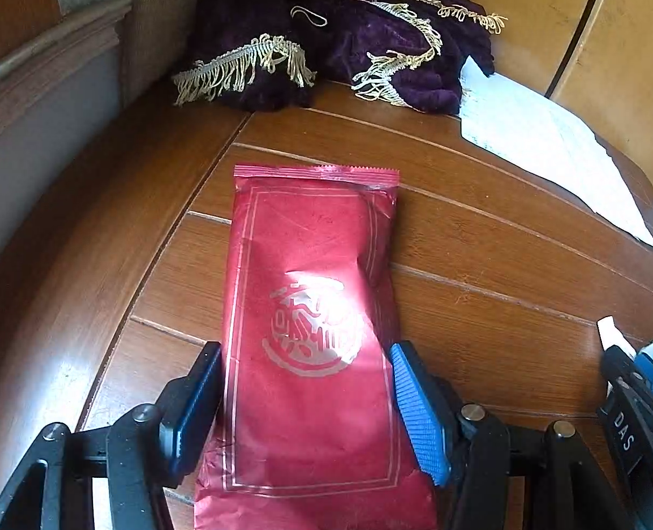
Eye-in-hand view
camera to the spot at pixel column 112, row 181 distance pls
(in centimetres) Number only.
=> 16.5
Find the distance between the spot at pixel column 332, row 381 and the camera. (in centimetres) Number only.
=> 10.7
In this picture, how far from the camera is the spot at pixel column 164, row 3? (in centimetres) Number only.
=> 16.3
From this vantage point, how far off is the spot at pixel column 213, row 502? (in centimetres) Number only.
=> 7.9
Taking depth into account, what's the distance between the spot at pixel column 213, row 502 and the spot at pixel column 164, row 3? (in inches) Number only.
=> 11.4
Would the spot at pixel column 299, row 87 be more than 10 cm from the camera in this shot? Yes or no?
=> yes
